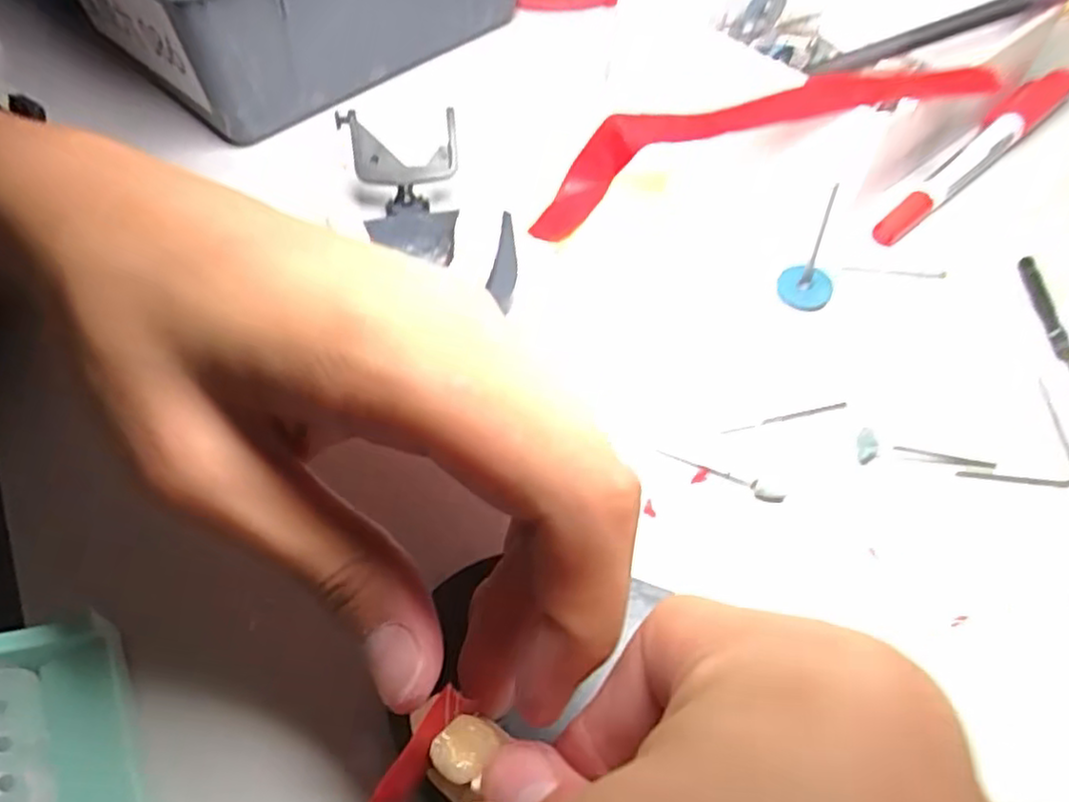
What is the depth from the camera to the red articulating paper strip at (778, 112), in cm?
25.4
